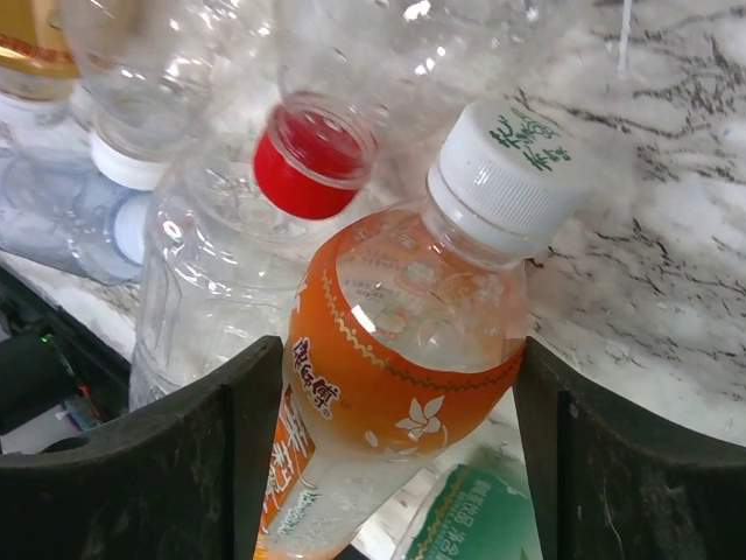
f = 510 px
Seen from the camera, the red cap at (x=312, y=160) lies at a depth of 0.14 m.
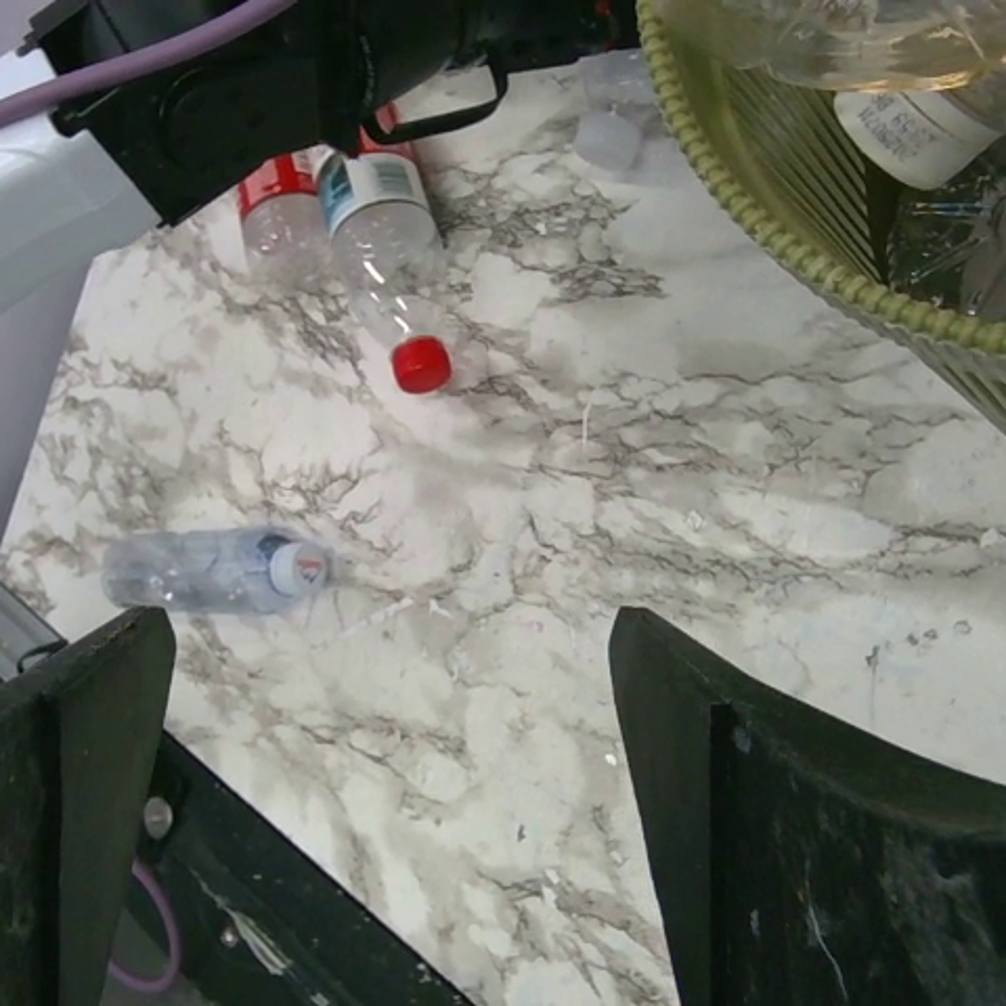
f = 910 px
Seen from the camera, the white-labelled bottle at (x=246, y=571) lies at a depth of 0.57 m.
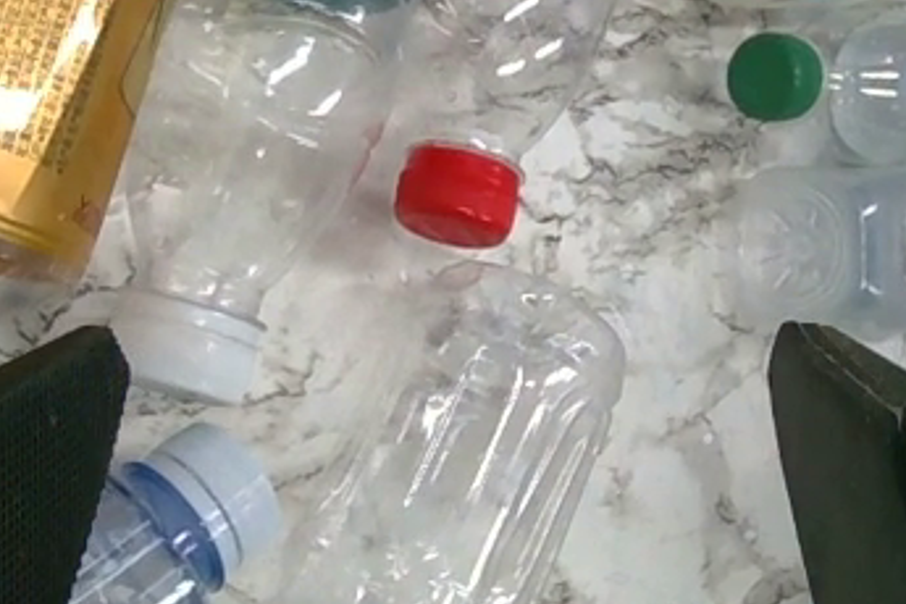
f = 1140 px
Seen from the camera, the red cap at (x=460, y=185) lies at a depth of 0.29 m.
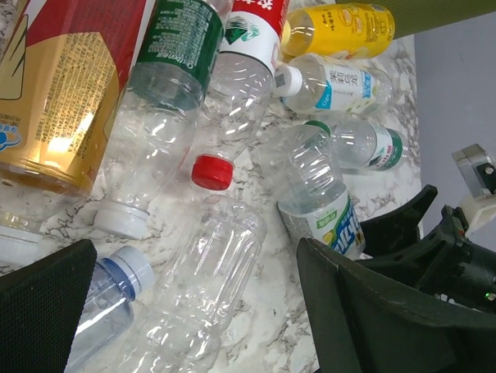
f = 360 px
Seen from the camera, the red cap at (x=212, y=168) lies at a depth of 0.27 m.
